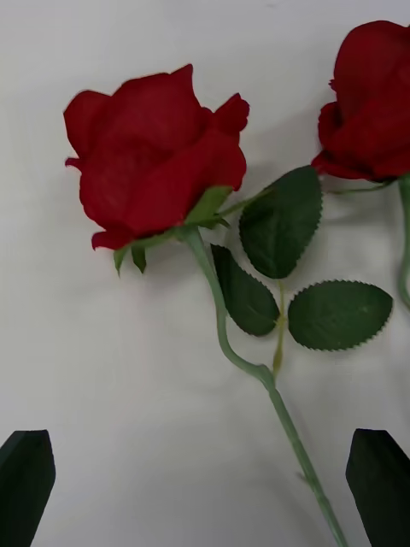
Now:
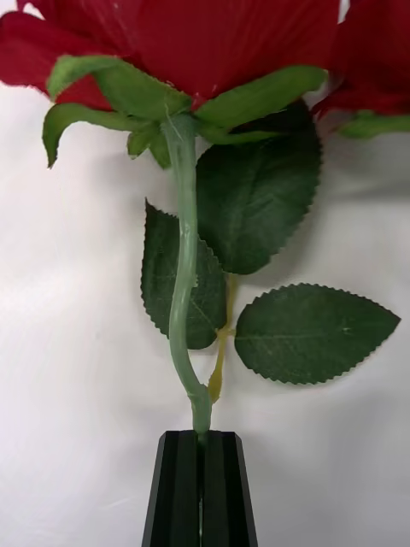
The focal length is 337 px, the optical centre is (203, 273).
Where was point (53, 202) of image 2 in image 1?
hidden
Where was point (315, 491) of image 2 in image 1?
[320, 400]
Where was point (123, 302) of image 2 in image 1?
[196, 289]
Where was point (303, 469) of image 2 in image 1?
[313, 389]
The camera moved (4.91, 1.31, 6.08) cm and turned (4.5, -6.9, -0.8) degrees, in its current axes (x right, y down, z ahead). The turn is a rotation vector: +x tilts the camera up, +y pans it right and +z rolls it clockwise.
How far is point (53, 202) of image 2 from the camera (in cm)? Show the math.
Same point in image 1: hidden, so can't triangulate
Estimated depth ≈ 13.3 cm
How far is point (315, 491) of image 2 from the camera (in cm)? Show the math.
Same point in image 1: (320, 400)
Lens distortion: small
Without the rotation = (320, 400) rotated by (-4.5, 6.9, 0.8) degrees = (371, 441)
Parallax in x = 371 - 315 = 56 px
Pixels from centre = 371 - 203 = 168 px
Depth = (focal length · move right - pixels from centre · move ahead) / parallax = (337 · 4.91 - 168 · 6.08) / 56 = (1654.67 - 1021.44) / 56 = 633.23 / 56 = 11.3 cm
